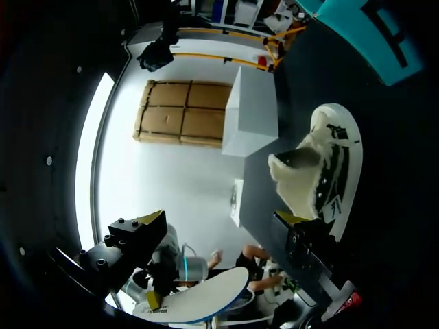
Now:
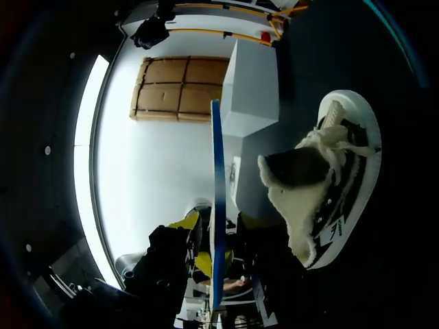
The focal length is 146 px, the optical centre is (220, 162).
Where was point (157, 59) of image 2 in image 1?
[161, 83]
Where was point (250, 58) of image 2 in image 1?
[252, 83]
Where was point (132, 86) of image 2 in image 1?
[135, 107]
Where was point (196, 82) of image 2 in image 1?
[198, 106]
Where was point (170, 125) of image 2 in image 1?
[173, 148]
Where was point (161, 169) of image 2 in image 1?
[163, 191]
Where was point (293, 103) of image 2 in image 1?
[291, 121]
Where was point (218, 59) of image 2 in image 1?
[219, 84]
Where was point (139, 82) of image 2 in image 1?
[143, 104]
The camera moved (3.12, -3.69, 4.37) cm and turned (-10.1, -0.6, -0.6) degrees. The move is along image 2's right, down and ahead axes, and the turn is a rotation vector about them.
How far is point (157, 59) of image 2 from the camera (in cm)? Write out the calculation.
In image 1: (161, 83)
Lens distortion: too large to triangulate
Estimated depth: about 128.4 cm
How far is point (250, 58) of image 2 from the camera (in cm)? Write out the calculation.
In image 1: (252, 83)
Lens distortion: too large to triangulate
Estimated depth: about 35.8 cm
